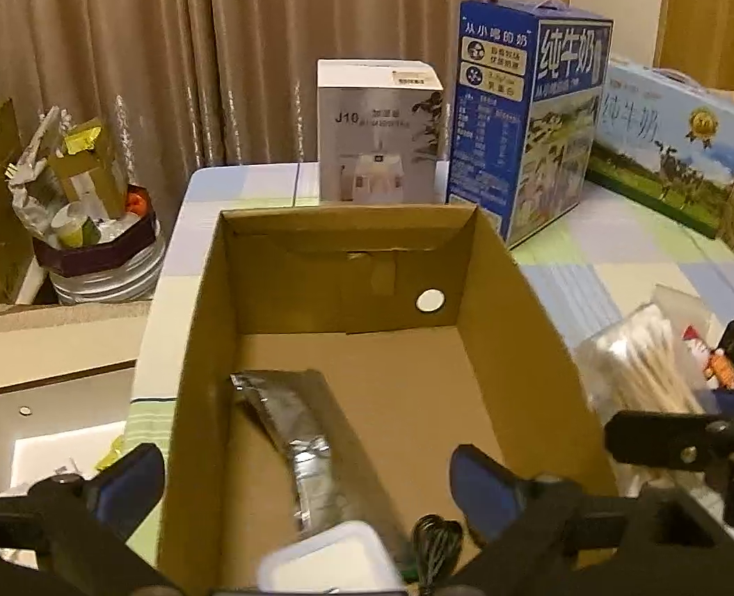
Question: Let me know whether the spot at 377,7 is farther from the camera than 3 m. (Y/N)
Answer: N

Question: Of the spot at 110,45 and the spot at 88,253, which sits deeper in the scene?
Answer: spot at 110,45

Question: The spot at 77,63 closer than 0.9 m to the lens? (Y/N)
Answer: N

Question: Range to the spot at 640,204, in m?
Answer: 0.74

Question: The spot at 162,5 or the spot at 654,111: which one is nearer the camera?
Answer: spot at 654,111

